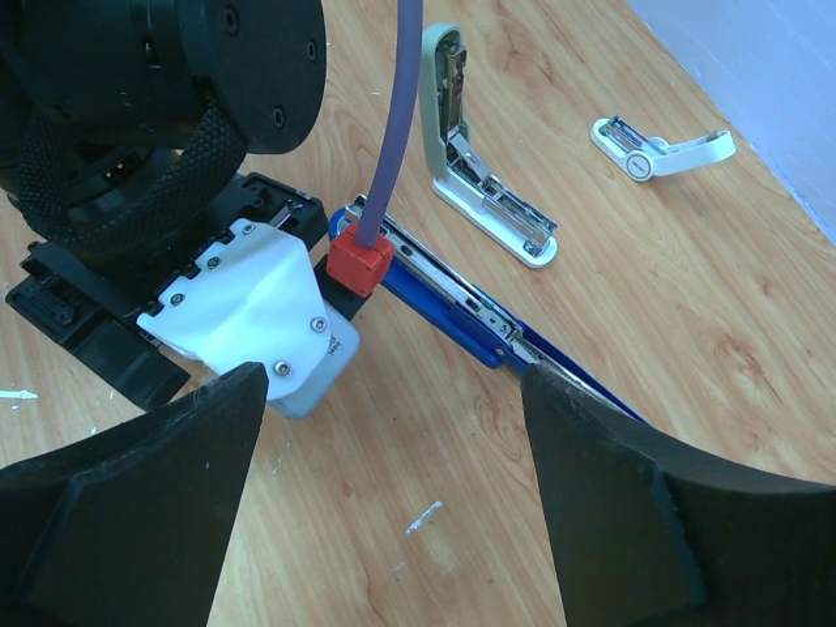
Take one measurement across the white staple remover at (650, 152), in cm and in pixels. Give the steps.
Actual size ≈ 9.9 cm
Endpoints: (595, 145), (721, 161)
Size in the image = √((721 - 595)² + (161 - 145)²) = 127 px
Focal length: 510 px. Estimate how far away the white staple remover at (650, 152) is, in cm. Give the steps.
Distance = focal length × actual size / size in the image = 510 × 9.9 / 127 = 39.8 cm
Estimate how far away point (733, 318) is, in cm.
38.1
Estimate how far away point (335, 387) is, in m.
0.317
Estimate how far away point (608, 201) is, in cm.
40.6
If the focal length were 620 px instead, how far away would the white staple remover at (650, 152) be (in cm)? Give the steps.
Distance = focal length × actual size / size in the image = 620 × 9.9 / 127 = 48.3 cm
